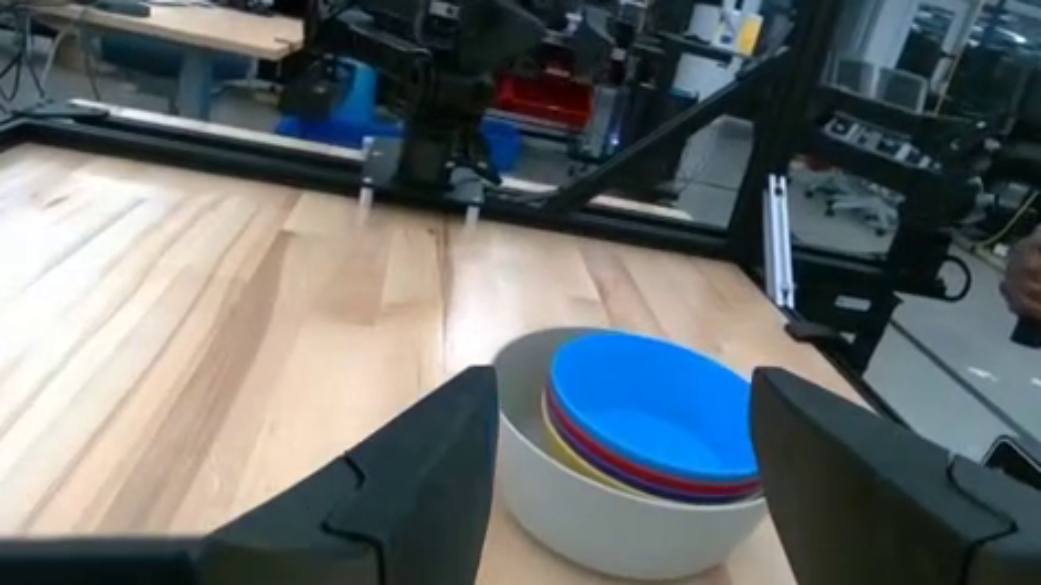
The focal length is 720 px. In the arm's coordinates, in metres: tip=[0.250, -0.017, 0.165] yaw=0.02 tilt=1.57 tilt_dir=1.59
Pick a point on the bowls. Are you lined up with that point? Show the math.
Bowls: at (631, 464)
Going straight down, the gripper lands: below the picture
Gap right in the picture: about 0.047 m
Gap up in the picture: about 0.173 m
Picture right, in the arm's axes = (cos(yaw), sin(yaw)) = (cos(0.02), sin(0.02)) = (1.000, 0.020)
Picture up, in the arm's axes = (-sin(yaw), cos(yaw)) = (-0.020, 1.000)
Move = gap right * picture right + gap up * picture up = 0.047 * (1.000, 0.020) + 0.173 * (-0.020, 1.000) = (0.044, 0.174) m
New position = tip + move = (0.250, -0.017) + (0.044, 0.174) = (0.294, 0.157) m
Length of the move = sqrt(0.044^2 + 0.174^2) = 0.179 m
Lined up (within 0.02 m)? 0.179 >= 0.02, so no
